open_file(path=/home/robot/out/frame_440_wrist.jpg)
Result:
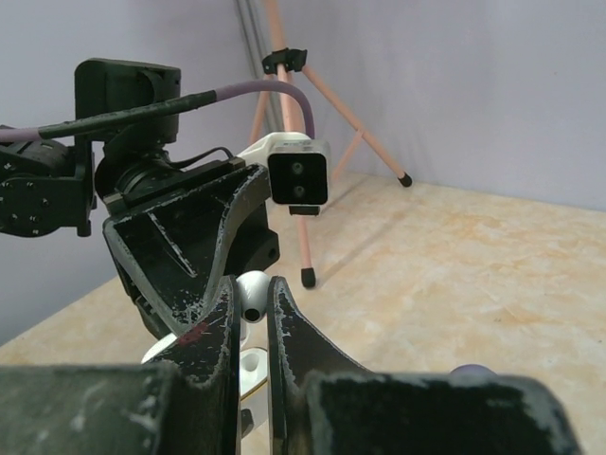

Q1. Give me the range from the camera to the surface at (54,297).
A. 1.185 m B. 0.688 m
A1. B

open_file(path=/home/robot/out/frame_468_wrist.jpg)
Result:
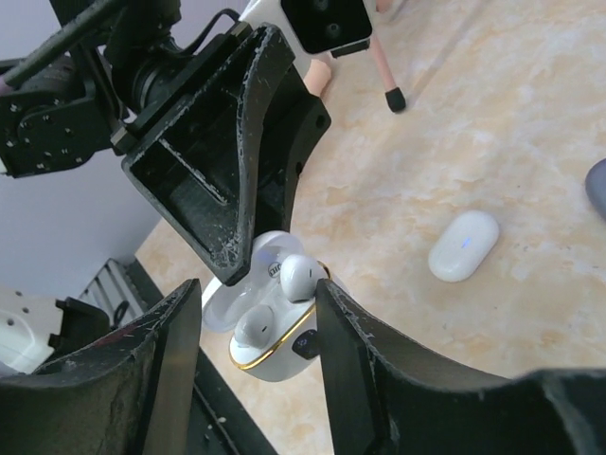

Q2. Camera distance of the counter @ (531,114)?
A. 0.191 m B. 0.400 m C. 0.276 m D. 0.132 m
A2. B

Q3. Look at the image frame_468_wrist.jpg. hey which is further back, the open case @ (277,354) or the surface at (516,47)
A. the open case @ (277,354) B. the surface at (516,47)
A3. B

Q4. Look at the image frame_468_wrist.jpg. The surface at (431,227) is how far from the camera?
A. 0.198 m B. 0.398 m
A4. B

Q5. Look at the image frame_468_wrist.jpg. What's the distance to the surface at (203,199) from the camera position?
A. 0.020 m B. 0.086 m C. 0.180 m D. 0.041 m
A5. C

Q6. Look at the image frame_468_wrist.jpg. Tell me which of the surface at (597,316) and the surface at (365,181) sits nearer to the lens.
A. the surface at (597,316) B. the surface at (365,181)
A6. A

